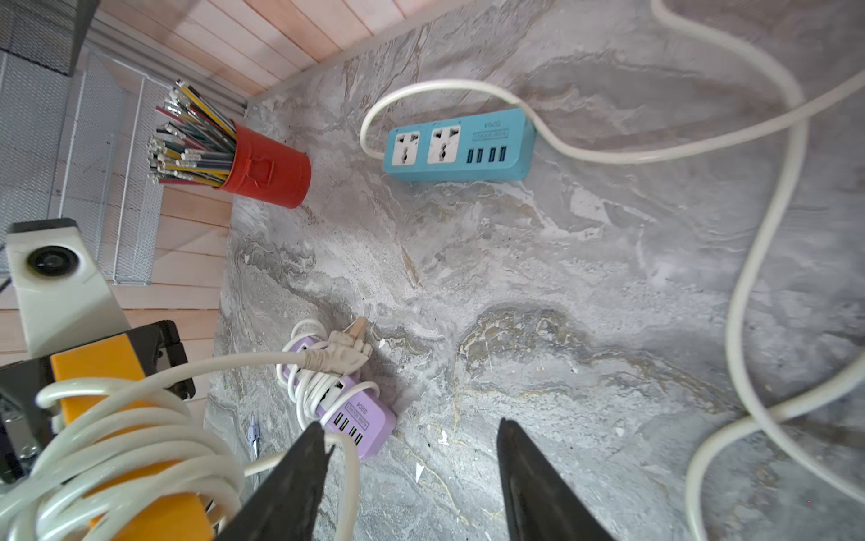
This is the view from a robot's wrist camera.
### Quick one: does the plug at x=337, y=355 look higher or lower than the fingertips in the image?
higher

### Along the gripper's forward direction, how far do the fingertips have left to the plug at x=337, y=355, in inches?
8.2

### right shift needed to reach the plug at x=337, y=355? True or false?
false

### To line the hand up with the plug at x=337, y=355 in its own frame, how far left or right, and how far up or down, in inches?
left: 3.7, then down: 6.1

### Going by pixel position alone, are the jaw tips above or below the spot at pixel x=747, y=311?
below

